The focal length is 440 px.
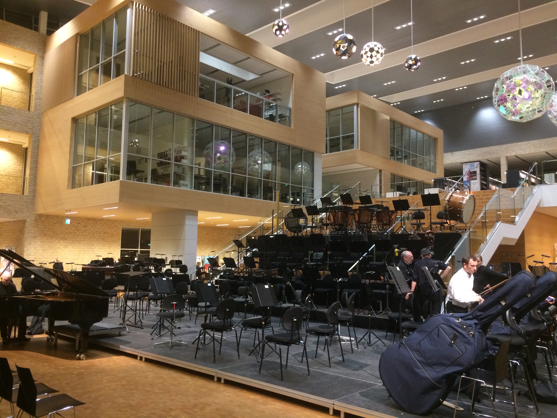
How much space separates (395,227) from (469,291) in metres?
7.62

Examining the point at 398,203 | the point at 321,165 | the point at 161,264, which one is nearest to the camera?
the point at 398,203

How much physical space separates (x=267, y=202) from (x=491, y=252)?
10.0m

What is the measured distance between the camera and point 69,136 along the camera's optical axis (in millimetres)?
16672

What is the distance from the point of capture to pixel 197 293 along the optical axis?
28.6 ft

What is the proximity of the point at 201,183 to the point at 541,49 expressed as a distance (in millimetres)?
17909

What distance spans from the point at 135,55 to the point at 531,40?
17.7 meters

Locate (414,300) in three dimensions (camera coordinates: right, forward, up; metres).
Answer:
(2.45, 7.93, -1.65)

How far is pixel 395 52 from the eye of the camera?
22375 millimetres

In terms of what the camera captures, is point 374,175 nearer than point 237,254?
No

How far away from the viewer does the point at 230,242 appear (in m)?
23.3

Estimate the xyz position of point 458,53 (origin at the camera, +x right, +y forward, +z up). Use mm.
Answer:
(8993, 21922, 7742)

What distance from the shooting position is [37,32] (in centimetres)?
1877

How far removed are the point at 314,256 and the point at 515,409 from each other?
8.37m

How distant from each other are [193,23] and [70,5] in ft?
20.1

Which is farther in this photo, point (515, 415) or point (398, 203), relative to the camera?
point (398, 203)

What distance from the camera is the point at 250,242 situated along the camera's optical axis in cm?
1591

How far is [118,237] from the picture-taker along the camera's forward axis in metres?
20.1

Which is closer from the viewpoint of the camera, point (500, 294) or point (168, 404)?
point (500, 294)

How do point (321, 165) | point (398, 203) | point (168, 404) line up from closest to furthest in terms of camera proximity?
1. point (168, 404)
2. point (398, 203)
3. point (321, 165)

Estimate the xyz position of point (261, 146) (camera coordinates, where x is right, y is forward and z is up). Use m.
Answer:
(-0.74, 19.05, 2.71)

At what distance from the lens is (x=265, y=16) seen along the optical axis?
19078 mm

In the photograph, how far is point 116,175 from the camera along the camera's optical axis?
581 inches
